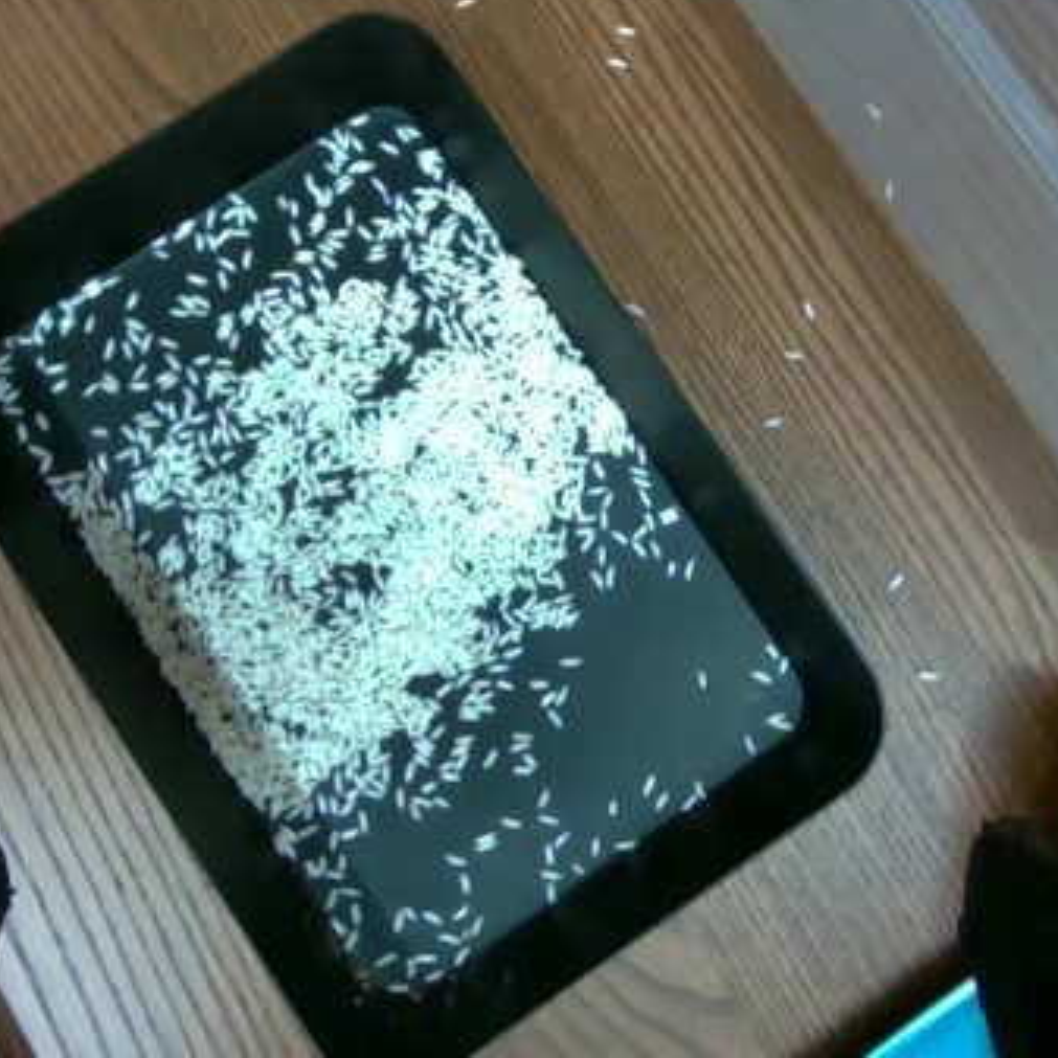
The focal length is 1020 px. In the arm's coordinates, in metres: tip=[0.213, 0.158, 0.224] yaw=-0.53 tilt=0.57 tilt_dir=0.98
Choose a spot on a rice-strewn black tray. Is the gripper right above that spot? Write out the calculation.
Rice-strewn black tray: pixel (654, 773)
Where the gripper would land: (455, 680)
Error right in the image ≈ 0.063 m
Error up in the image ≈ -0.028 m
Image right, in the arm's axes = (cos(yaw), sin(yaw)) = (cos(-0.53), sin(-0.53)) = (0.863, -0.506)
Image up, in the arm's axes = (-sin(yaw), cos(yaw)) = (0.506, 0.863)
Move = error right × image right + error up × image up = 0.063 × (0.863, -0.506) + (-0.028) × (0.506, 0.863) = (0.040, -0.056) m
Target = tip + move = (0.213, 0.158) + (0.040, -0.056) = (0.253, 0.102) m
Length of the move = √(0.040² + (-0.056)²) = 0.069 m
Lined up (within 0.02 m)? 0.069 ≥ 0.02, so no
